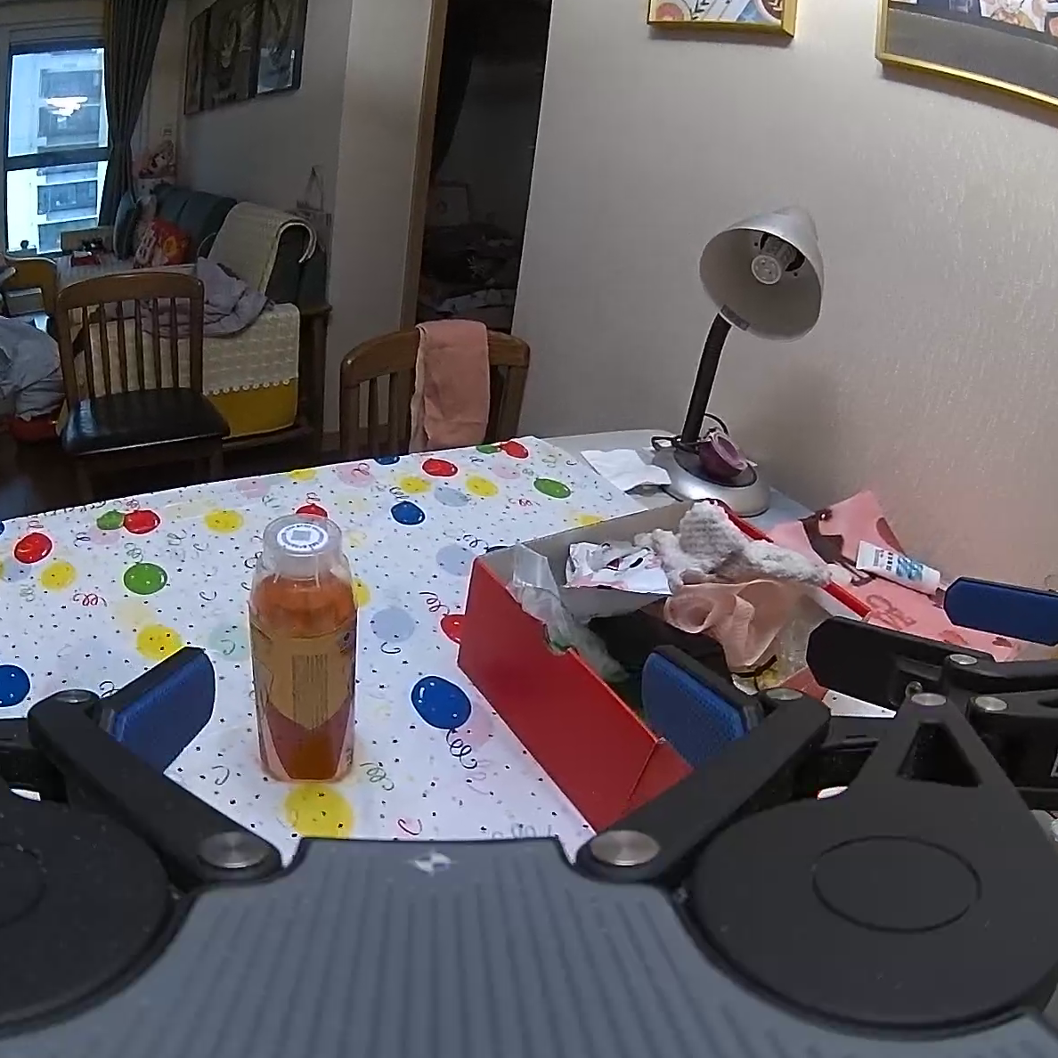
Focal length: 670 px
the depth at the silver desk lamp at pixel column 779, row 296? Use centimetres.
approx. 62.7 cm
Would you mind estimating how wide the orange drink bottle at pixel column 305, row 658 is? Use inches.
approx. 2.4 in
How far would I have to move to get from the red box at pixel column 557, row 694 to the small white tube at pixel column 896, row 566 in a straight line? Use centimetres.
approx. 56.7 cm
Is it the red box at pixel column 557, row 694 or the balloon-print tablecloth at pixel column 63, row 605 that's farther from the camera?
the balloon-print tablecloth
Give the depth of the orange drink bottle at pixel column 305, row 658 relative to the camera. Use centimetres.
approx. 36.6 cm
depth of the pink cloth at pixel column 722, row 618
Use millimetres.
approx. 472 mm
